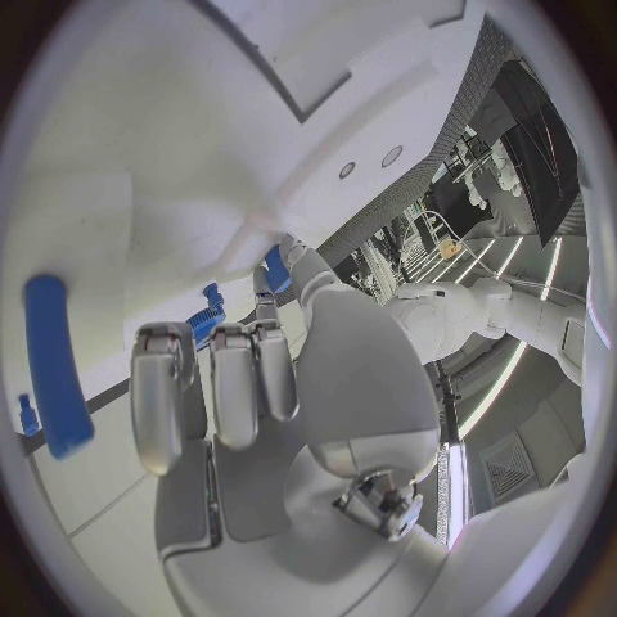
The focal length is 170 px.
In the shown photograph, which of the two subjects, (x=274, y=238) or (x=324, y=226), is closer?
(x=274, y=238)

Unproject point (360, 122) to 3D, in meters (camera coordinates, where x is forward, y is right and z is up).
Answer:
(0.069, 0.030, 0.079)

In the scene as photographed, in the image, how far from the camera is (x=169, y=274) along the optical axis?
84 millimetres

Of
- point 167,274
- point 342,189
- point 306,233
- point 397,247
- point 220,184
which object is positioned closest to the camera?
point 220,184

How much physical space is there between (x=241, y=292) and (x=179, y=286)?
0.335 feet

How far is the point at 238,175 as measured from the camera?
0.065 metres

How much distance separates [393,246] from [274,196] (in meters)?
0.736

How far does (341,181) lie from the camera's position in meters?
0.116

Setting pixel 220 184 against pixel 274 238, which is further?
pixel 274 238

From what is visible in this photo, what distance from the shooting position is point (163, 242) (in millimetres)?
64

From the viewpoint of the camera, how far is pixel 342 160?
9.2 centimetres

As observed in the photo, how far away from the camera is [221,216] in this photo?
3.15 inches

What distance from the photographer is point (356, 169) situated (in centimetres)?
10.9

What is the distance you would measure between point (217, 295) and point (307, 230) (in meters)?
0.097

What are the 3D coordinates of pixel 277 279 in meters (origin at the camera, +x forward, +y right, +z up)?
(0.143, -0.022, 0.019)

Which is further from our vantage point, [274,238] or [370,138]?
[274,238]

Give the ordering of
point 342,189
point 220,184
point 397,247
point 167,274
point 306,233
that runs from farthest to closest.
1. point 397,247
2. point 306,233
3. point 342,189
4. point 167,274
5. point 220,184

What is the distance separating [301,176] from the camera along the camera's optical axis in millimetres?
90

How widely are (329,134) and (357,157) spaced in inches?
1.45

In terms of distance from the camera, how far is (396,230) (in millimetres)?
619

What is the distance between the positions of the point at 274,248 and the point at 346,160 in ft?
0.255

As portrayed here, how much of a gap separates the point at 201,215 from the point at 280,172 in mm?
43

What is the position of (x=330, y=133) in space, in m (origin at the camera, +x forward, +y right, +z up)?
(0.069, 0.014, 0.071)
